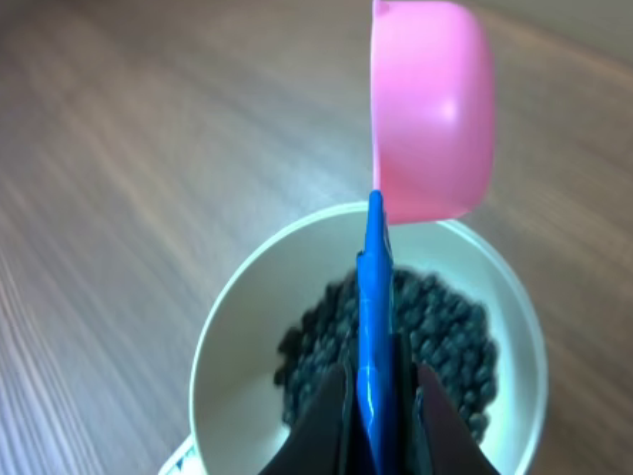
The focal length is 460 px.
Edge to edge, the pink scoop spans 3.5 centimeters.
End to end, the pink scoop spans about 6.8 centimeters.
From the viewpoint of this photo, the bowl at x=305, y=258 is 27.5 centimeters away.
